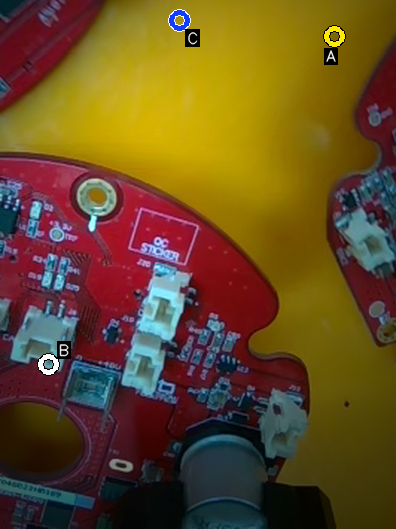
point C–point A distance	1 in
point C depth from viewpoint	4 in
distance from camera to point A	4 in
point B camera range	4 in
